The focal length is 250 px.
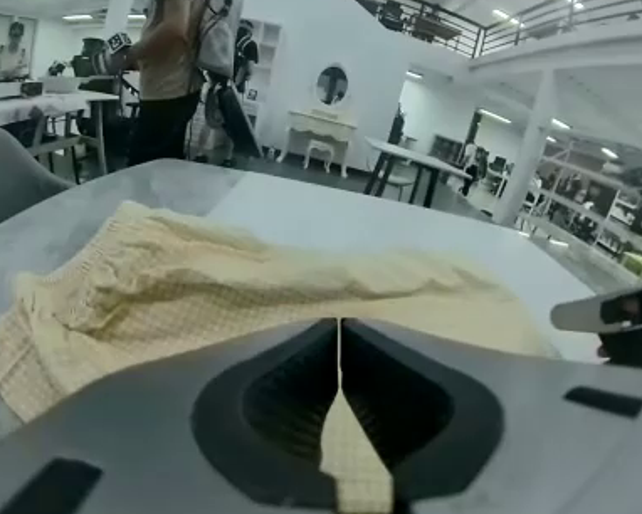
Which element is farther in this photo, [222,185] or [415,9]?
[415,9]

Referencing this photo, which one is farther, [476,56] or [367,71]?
[476,56]

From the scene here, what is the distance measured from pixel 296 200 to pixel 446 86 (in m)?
6.669

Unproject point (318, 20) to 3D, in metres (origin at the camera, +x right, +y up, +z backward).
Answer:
(-0.085, 3.238, -2.559)

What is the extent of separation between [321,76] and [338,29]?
2.467 feet

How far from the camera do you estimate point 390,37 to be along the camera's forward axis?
2722 millimetres

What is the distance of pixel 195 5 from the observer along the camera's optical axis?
2.027 ft

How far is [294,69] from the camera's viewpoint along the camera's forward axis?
2.942m

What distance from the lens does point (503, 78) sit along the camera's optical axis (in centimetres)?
310.4

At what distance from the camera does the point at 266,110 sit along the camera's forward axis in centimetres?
322.5

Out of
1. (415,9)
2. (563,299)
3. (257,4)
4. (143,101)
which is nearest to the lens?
(563,299)

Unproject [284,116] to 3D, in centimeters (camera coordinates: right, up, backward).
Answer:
(-55.6, 201.0, -329.3)

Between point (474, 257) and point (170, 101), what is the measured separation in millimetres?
1143

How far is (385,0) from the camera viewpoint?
3.597 metres

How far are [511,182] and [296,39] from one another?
3.710 meters

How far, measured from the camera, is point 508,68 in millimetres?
2753

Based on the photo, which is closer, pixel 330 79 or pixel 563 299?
pixel 563 299

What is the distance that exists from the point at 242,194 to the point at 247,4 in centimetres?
398.1

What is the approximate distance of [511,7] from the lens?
3602mm

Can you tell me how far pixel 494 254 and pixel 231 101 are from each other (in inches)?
42.31

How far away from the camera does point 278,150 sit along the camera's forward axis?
139.39 inches

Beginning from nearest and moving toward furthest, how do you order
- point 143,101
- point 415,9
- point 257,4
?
point 143,101
point 257,4
point 415,9

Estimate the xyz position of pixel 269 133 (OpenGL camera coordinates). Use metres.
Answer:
(-0.784, 1.786, -3.405)
